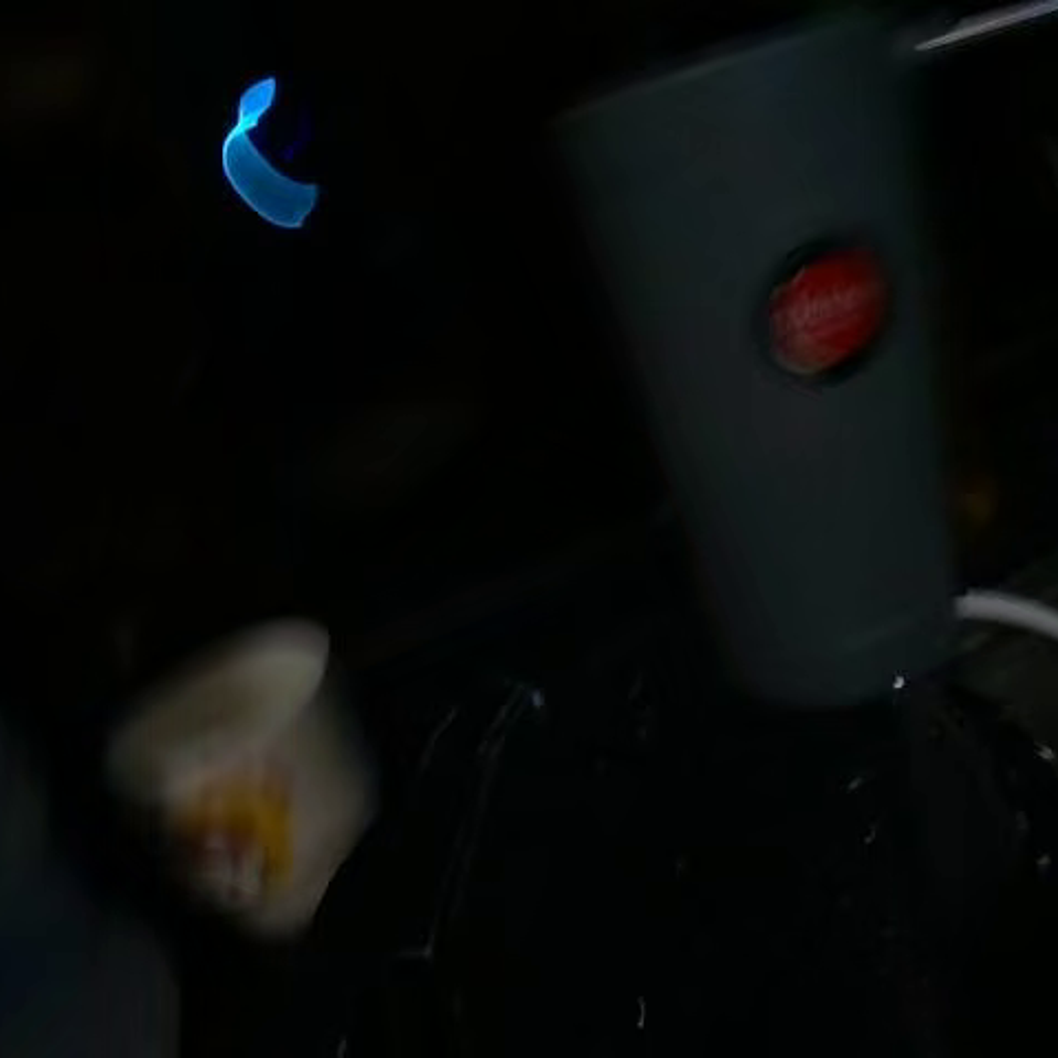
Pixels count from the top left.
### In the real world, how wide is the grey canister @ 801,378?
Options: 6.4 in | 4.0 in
4.0 in

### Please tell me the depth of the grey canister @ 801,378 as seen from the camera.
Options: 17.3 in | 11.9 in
11.9 in

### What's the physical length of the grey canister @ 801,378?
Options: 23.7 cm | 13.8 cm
23.7 cm

